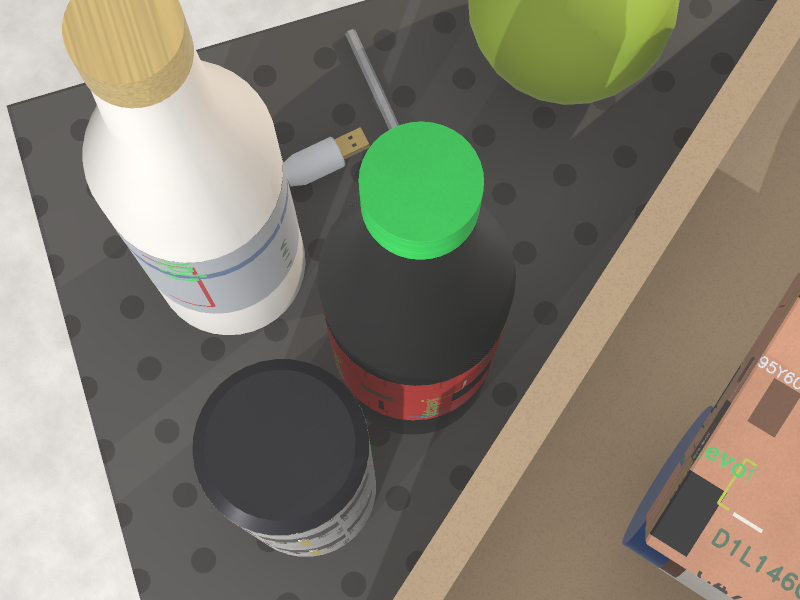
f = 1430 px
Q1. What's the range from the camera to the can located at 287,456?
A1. Around 425 mm.

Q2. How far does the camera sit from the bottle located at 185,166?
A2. Around 406 mm.

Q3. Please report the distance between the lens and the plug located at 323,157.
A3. Around 574 mm.

